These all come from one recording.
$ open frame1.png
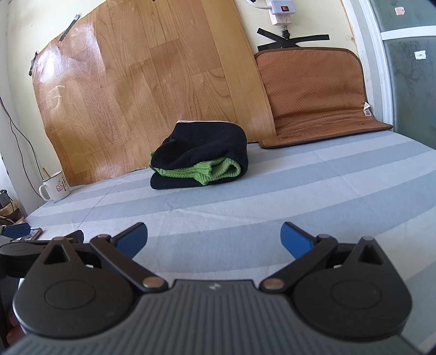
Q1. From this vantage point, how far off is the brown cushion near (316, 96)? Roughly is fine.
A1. 483mm

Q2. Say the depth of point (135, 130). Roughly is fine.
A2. 580mm

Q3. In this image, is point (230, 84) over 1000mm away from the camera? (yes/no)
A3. No

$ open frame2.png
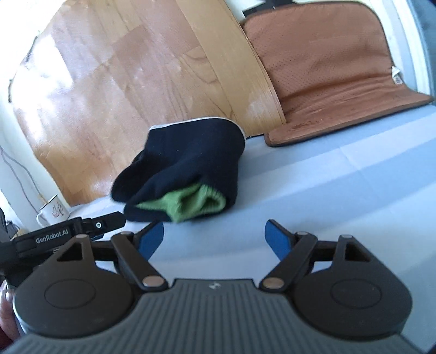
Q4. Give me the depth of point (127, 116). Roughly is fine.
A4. 454mm

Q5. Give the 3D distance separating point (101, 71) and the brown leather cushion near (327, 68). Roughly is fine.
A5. 512mm

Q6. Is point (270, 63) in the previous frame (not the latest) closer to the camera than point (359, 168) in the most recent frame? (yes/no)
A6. No

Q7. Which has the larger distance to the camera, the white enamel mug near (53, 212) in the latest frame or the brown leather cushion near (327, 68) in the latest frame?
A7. The white enamel mug

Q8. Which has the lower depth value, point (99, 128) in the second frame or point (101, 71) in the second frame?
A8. Point (101, 71) in the second frame

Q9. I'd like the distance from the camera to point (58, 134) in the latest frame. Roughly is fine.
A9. 488mm

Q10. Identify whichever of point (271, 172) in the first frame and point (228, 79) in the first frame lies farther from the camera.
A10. Point (228, 79) in the first frame

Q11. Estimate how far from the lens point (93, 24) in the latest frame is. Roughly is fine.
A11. 331mm

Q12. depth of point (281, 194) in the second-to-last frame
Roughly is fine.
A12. 259mm

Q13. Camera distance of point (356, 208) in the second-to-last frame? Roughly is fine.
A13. 184mm

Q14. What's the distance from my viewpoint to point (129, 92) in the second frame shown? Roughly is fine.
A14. 423mm

